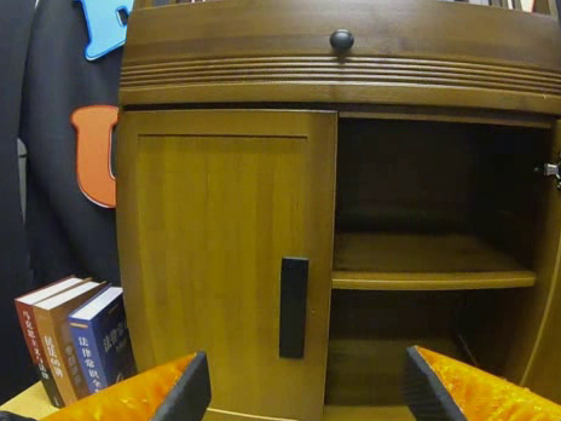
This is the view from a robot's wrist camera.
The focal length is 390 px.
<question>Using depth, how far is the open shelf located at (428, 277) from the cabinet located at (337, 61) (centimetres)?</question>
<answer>Around 30.3cm.</answer>
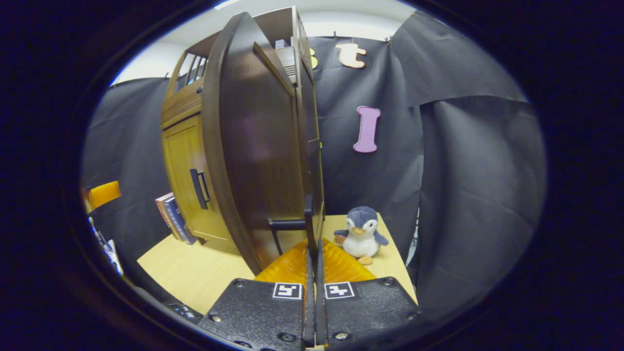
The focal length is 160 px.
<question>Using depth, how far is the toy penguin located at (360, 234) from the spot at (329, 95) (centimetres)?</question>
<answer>Around 81.3cm.</answer>
